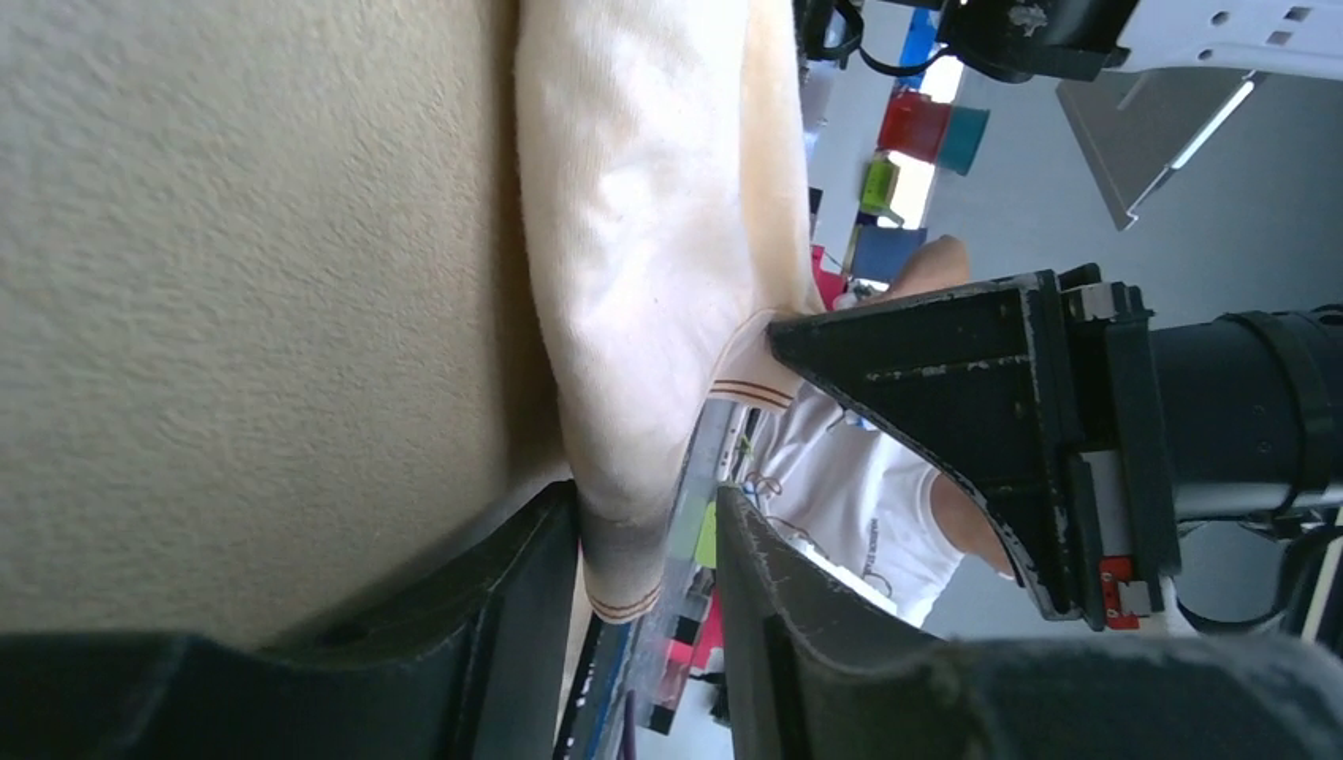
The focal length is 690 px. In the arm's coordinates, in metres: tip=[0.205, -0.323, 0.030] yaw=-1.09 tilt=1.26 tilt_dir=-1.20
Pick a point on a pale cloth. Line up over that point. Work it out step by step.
Pale cloth: at (659, 111)
Spot straight below the gripper: (646, 495)
Offset right in the picture ≈ 0.033 m
Offset up in the picture ≈ 0.070 m
Picture right, in the arm's axes = (cos(yaw), sin(yaw)) = (cos(-1.09), sin(-1.09)) = (0.462, -0.887)
Picture up, in the arm's axes = (-sin(yaw), cos(yaw)) = (0.887, 0.462)
Move = offset right × picture right + offset up × picture up = 0.033 × (0.462, -0.887) + 0.070 × (0.887, 0.462) = (0.077, 0.003) m
New position = tip + move = (0.205, -0.323) + (0.077, 0.003) = (0.282, -0.320) m
Length of the move = √(0.077² + 0.003²) = 0.077 m
Lined up before the move (within 0.02 m)? 0.077 ≥ 0.02, so no
